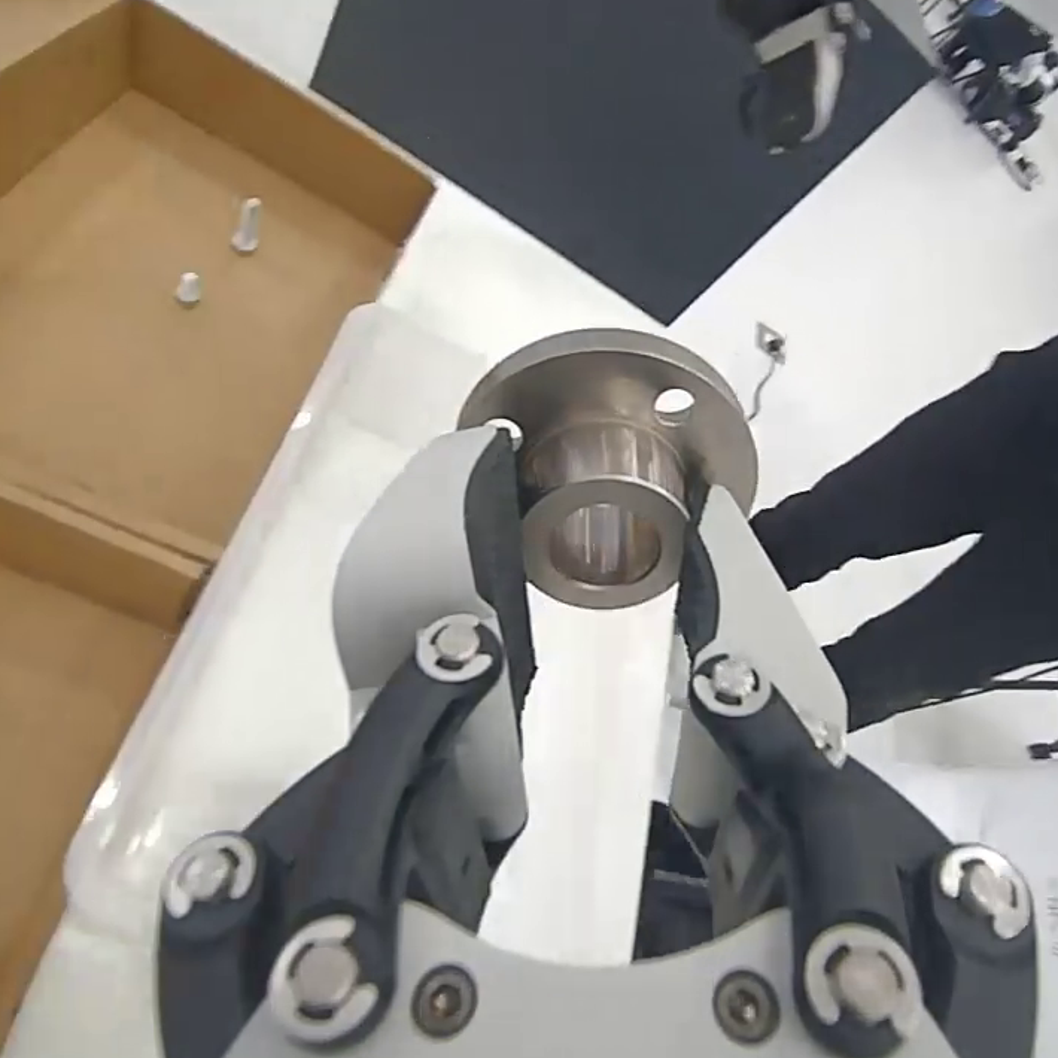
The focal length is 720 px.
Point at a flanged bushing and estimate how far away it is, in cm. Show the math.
Location: (622, 400)
Opposite edges: (523, 503), (738, 403)
Size in the image = sqrt((738 - 523)^2 + (503 - 403)^2) = 237 px
Actual size ≈ 4.1 cm
Depth = focal length * actual size / size in the image = 720 * 4.1 / 237 = 12.5 cm
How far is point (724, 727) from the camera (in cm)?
8.3
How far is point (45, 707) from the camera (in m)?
0.303
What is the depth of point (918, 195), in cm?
374.9
